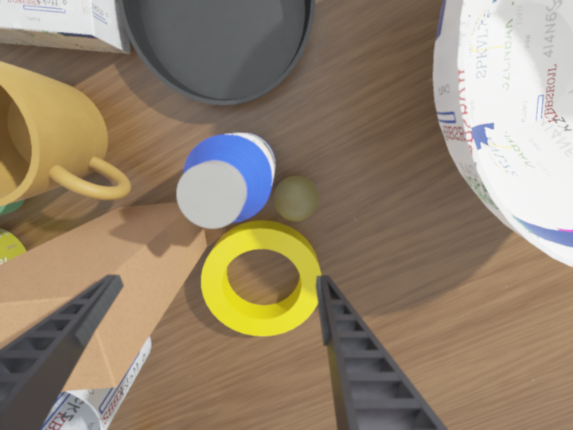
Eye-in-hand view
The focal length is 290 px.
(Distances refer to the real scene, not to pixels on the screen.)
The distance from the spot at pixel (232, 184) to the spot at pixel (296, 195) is 11 centimeters.
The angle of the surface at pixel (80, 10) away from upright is 90°.
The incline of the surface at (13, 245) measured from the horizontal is 90°.
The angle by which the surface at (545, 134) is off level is 48°.
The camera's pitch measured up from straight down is 17°.
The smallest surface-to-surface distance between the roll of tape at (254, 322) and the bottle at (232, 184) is 3 centimeters.
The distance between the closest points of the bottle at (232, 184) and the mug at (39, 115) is 6 centimeters.
